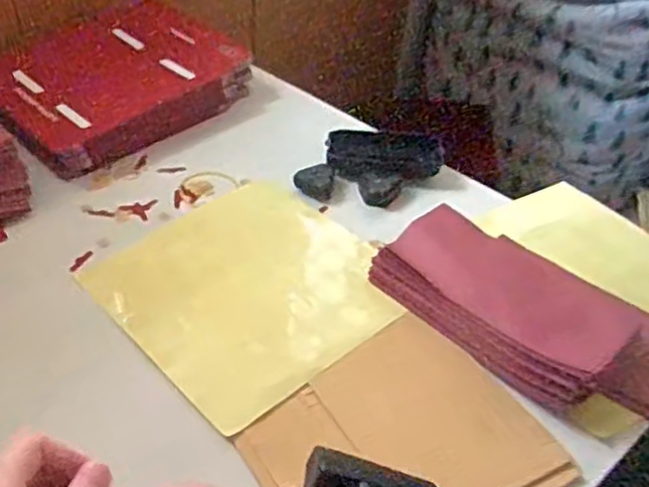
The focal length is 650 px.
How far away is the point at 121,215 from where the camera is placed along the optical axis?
1.999 feet

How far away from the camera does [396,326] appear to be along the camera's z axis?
530mm

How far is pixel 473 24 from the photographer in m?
1.42

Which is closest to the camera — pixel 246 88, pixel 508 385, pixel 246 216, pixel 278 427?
pixel 278 427

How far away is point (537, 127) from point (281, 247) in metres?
1.00

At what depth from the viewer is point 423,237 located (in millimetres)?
566

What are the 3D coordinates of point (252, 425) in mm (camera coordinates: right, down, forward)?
(-53, 130, 452)

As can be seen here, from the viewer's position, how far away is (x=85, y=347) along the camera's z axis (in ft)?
1.61

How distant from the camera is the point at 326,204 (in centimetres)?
64.6

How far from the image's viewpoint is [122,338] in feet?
1.64

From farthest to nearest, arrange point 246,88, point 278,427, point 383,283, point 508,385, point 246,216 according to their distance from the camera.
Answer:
point 246,88
point 246,216
point 383,283
point 508,385
point 278,427

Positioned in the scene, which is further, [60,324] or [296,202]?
[296,202]

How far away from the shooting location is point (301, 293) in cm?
56.4

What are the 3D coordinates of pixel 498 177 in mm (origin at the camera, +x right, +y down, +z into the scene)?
(357, -131, 1517)

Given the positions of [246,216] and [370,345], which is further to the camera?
[246,216]

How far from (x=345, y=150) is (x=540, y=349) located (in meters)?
0.29

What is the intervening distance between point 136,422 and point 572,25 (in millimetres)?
1185

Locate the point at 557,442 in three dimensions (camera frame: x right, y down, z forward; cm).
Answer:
(15.5, 13.8, 46.9)

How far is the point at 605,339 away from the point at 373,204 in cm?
23.4

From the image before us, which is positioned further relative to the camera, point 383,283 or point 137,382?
point 383,283

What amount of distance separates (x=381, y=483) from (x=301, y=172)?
0.37 metres

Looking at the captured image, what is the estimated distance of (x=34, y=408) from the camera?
1.477 ft

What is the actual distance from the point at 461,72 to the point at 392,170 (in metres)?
0.84
